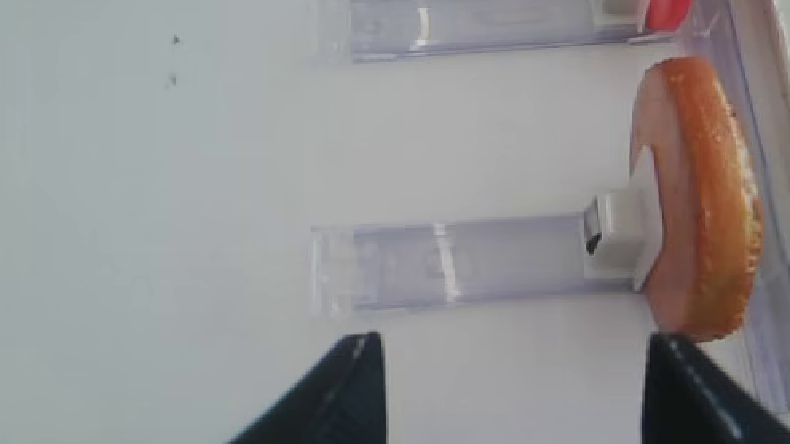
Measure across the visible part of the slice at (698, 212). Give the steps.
Real size: about 8.6 cm
Edges: (681, 58), (712, 337)
Size in pixels = sqrt((712 - 681)^2 + (337 - 58)^2) = 281 px
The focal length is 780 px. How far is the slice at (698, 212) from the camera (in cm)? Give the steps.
Depth = focal length * real size / size in pixels = 780 * 8.6 / 281 = 23.9 cm
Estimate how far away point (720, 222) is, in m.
0.216
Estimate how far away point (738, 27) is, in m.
0.352
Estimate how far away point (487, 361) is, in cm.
29.4
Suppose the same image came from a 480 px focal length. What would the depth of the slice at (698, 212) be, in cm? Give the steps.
Depth = focal length * real size / size in pixels = 480 * 8.6 / 281 = 14.7 cm
